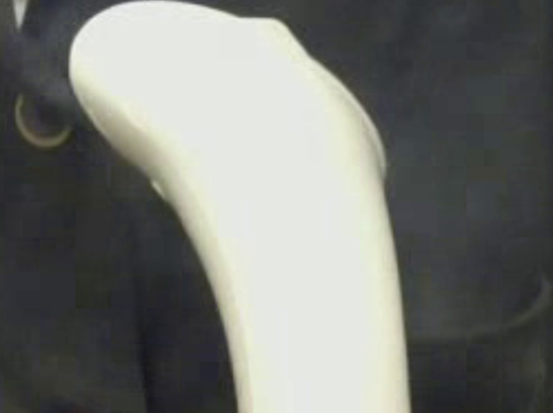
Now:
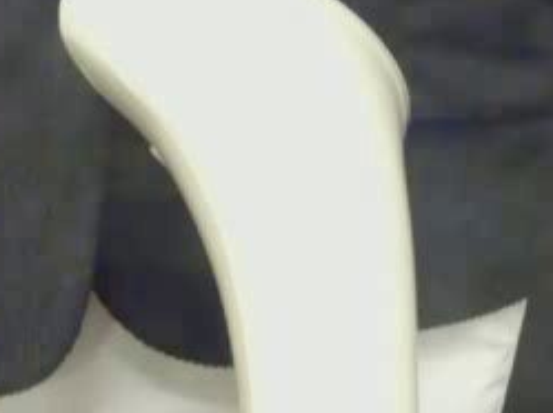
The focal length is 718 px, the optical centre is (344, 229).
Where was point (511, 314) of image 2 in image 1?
out of view
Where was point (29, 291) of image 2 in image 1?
out of view
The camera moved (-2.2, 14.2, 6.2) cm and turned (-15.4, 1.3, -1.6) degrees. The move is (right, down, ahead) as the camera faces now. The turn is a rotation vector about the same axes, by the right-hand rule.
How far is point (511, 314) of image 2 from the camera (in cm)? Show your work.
Match in image 1: out of view, so can't triangulate
Depth: about 28.7 cm
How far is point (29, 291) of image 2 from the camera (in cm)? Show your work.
Match in image 1: out of view, so can't triangulate
Depth: about 20.4 cm
